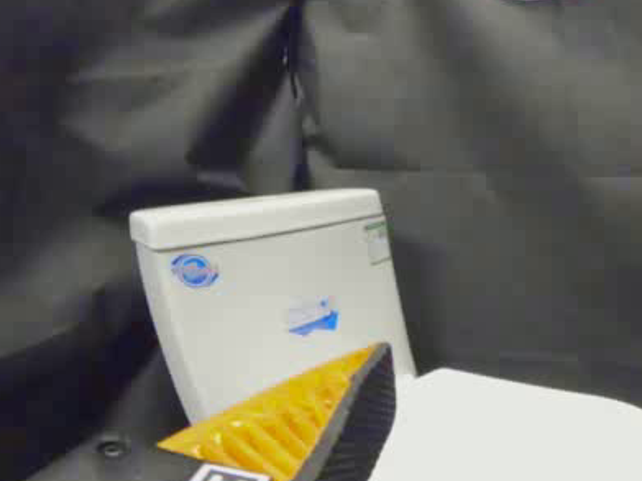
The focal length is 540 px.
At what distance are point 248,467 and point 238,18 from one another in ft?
3.079

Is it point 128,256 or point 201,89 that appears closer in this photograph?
point 128,256

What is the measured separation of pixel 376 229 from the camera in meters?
0.758

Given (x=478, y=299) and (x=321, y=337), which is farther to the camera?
(x=478, y=299)

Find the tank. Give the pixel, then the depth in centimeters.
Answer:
(263, 297), 65.1 centimeters

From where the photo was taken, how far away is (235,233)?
2.079 feet

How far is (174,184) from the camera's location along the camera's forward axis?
2.778 feet

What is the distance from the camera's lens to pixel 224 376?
2.050 feet

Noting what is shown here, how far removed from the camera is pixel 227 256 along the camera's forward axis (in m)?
0.627

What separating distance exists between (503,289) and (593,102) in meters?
0.379

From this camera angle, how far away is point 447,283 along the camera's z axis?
3.014 feet

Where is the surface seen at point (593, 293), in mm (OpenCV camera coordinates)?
(404, 104, 743)

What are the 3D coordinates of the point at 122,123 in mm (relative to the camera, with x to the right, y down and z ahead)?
(-326, -183, 796)

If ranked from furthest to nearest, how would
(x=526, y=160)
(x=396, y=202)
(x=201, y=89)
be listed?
(x=396, y=202)
(x=201, y=89)
(x=526, y=160)

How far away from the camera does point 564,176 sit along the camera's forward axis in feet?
2.400

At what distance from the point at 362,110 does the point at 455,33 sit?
0.769 feet

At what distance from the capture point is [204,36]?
34.06 inches

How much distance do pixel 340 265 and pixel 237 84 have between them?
42.3cm
